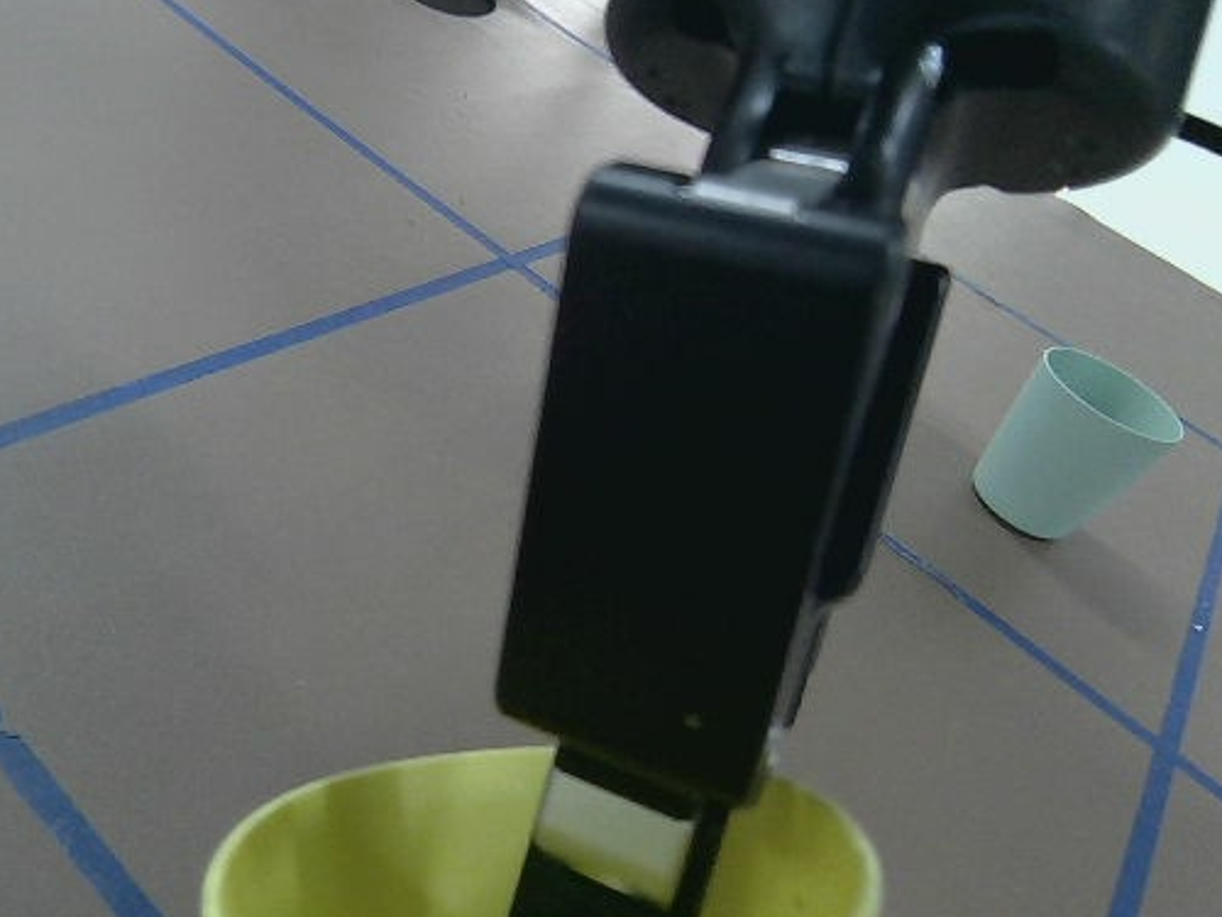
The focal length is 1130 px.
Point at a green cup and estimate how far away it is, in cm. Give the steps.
Pixel: (1086, 426)
Edges: (1027, 533), (1125, 375)
Size in the image = sqrt((1125 - 1027)^2 + (533 - 375)^2) = 186 px
Actual size ≈ 10.0 cm
Distance = focal length * actual size / size in the image = 1130 * 10.0 / 186 = 60.8 cm
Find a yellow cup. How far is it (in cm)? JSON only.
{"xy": [380, 866], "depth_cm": 15.5}
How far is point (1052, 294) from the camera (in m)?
0.930
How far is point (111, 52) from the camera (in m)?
0.685
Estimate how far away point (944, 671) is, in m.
0.496
